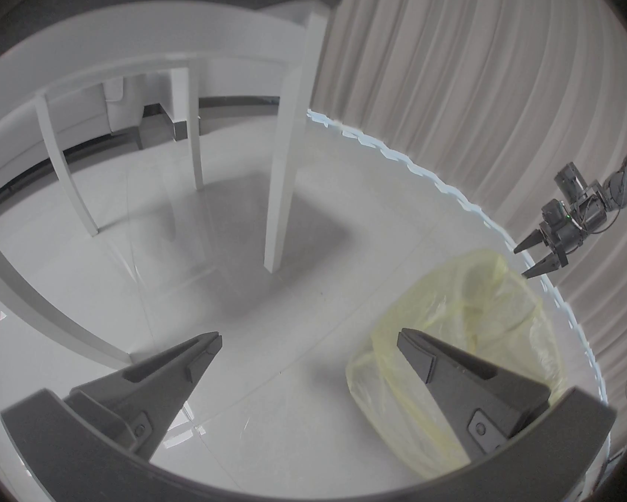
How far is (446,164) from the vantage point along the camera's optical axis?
1018mm

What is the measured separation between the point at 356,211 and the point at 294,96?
0.48m

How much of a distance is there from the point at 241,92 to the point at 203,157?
1.19 metres

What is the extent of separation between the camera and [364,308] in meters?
0.40

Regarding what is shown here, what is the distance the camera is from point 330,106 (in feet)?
4.51

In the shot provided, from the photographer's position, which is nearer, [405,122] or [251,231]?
[251,231]

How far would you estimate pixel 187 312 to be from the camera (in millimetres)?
299

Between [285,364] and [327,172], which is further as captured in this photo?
[327,172]

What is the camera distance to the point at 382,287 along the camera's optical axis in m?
0.44

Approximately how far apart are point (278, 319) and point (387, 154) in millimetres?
1323

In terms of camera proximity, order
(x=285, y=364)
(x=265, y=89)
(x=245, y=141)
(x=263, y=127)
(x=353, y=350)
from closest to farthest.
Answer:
(x=285, y=364), (x=353, y=350), (x=245, y=141), (x=263, y=127), (x=265, y=89)

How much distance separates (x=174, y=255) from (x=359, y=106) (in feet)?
5.13

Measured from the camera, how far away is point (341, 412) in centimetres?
25.7

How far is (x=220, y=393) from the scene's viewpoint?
0.23 m

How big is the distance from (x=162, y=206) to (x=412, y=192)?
40.15 inches

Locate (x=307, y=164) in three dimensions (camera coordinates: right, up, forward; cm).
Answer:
(-2.4, 37.2, 78.1)

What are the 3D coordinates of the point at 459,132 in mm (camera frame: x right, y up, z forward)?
(910, 707, 883)

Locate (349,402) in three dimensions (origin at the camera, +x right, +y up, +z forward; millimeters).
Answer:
(62, -251, 270)

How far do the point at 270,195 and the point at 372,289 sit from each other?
1.008ft

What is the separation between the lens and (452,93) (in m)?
0.76

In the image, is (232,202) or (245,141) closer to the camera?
(232,202)

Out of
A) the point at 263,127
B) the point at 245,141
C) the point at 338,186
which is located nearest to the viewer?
the point at 338,186

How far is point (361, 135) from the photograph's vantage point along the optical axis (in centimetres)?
132.0
